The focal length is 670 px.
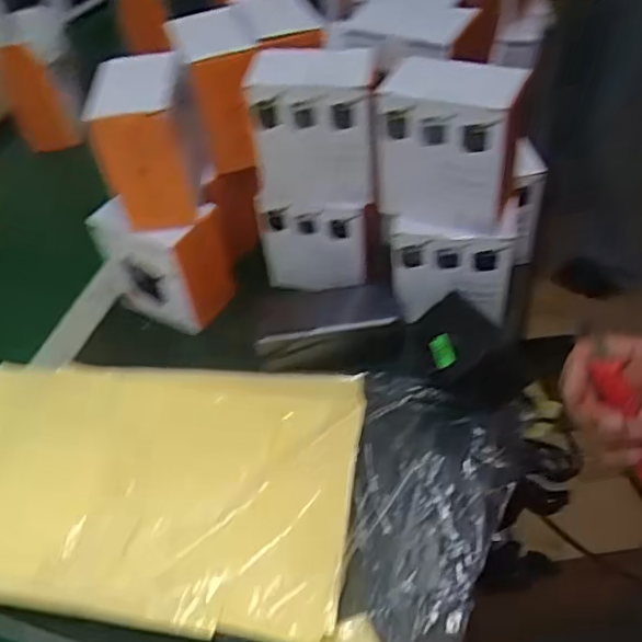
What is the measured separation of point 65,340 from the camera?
26.12 inches

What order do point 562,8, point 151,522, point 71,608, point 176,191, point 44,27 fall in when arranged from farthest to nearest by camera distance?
1. point 562,8
2. point 44,27
3. point 176,191
4. point 151,522
5. point 71,608

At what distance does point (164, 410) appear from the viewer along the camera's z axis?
575mm

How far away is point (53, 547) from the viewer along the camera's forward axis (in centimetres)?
49.2

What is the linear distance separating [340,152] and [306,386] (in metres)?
0.201

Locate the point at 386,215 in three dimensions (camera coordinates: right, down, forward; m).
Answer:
(0.056, -0.091, 0.577)

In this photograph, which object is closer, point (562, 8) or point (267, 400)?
point (267, 400)

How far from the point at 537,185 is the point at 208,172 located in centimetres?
29.7

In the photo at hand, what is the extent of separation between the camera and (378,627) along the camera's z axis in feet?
1.465

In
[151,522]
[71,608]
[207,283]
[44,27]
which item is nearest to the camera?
[71,608]

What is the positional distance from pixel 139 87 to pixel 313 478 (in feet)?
1.219

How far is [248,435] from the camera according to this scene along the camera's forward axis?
55.2 centimetres

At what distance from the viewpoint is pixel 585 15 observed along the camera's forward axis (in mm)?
1017

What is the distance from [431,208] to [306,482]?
241 mm

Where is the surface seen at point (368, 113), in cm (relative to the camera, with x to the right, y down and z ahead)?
(3.7, -16.0, 51.6)

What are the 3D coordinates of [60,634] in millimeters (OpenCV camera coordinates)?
(-179, 216, 459)

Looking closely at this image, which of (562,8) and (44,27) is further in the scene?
(562,8)

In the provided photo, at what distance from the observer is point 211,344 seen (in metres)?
0.677

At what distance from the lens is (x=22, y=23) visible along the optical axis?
0.884 meters

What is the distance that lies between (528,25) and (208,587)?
759 millimetres

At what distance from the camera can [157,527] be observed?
0.501 metres

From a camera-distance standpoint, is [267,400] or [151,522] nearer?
[151,522]

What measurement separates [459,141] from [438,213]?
0.235 ft
